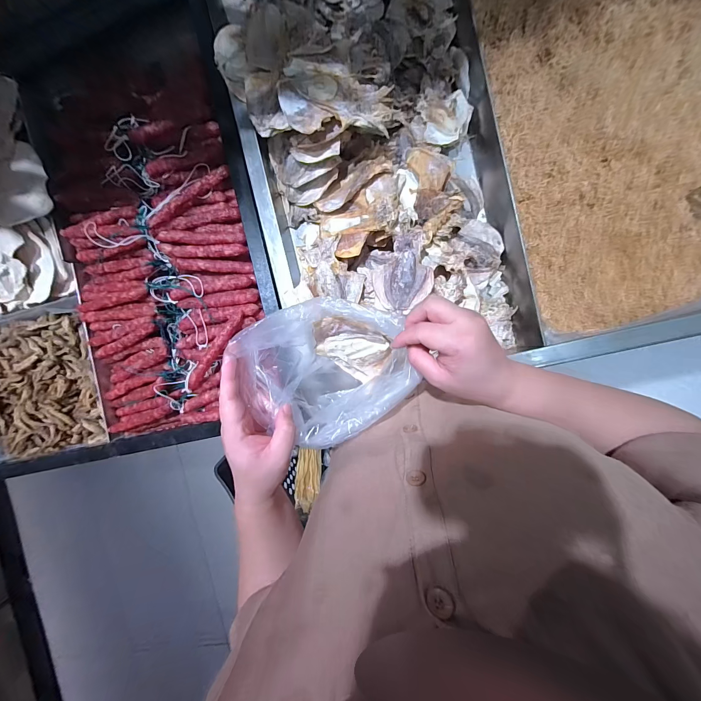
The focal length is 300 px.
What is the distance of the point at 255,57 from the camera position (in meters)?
0.50

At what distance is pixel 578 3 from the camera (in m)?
0.44

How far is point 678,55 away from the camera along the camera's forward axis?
0.43 meters

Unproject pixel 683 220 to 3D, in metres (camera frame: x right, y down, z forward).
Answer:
(0.501, -0.196, 0.449)

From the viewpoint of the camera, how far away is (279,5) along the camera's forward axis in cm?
48.5

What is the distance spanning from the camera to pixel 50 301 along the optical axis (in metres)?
0.64

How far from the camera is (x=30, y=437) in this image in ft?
2.19

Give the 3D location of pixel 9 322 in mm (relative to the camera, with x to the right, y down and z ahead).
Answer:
(-723, -59, 633)

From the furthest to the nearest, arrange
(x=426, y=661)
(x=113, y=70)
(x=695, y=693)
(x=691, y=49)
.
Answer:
(x=113, y=70) > (x=691, y=49) > (x=426, y=661) > (x=695, y=693)

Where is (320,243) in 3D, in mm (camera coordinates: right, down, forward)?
(-51, -180, 505)

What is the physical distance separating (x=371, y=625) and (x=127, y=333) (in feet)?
1.99

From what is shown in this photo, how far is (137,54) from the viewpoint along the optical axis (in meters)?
0.59

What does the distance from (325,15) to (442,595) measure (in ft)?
2.62

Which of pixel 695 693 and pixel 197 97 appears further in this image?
pixel 197 97

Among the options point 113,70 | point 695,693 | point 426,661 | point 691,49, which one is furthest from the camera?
point 113,70

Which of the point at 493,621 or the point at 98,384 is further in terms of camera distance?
the point at 98,384

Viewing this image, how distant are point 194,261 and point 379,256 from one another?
34.3 cm

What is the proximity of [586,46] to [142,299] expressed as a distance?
84.1 cm

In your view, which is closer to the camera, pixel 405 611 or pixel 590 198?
pixel 405 611

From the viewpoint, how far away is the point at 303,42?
1.495 ft

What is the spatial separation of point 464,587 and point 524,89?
658mm

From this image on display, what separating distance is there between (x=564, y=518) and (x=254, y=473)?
0.26 metres

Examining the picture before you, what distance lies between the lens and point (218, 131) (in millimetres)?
533
